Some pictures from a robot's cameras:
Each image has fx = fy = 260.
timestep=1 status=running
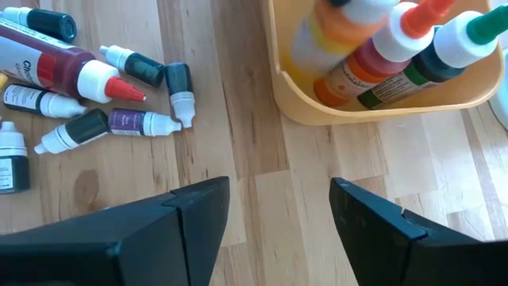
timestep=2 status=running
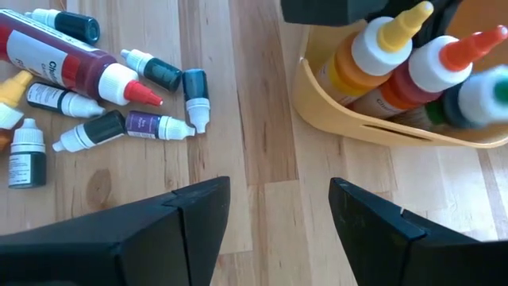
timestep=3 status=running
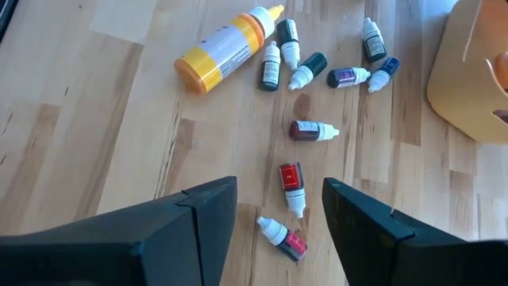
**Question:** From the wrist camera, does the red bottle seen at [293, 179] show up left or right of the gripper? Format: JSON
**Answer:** {"answer": "right"}

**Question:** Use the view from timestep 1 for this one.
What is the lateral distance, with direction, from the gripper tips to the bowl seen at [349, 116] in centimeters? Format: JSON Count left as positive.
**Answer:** {"left_cm": -4.0}

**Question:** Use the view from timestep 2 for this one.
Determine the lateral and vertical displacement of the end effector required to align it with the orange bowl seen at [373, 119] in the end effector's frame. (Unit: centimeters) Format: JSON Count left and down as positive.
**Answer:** {"left_cm": -5.7, "down_cm": -1.6}

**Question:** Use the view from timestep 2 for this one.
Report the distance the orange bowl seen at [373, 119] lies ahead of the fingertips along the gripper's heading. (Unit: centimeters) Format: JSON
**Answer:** {"answer_cm": 5.2}

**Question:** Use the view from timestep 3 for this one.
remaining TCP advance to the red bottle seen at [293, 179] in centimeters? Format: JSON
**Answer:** {"answer_cm": 10.5}

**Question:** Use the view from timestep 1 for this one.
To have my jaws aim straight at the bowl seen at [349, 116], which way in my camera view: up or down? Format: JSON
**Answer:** {"answer": "up"}

